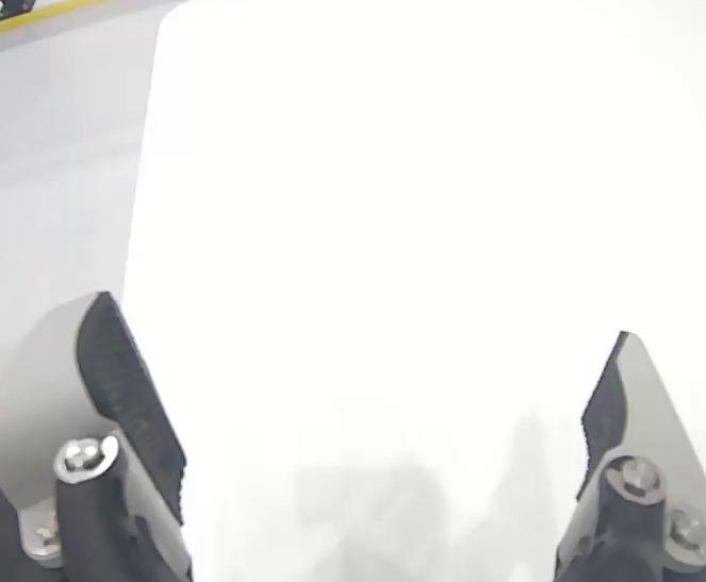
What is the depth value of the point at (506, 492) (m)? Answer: Looking through the camera, the point at (506, 492) is about 0.155 m away.
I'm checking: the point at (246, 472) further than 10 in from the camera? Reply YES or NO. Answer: NO
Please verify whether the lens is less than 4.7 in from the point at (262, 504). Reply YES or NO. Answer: NO
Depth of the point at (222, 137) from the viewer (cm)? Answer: Looking through the camera, the point at (222, 137) is about 26.4 cm away.
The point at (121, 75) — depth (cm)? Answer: From the viewpoint of this photo, the point at (121, 75) is 127.0 cm away.
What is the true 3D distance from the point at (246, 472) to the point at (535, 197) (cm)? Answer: From the point at (246, 472) to the point at (535, 197) it is 16.2 cm.
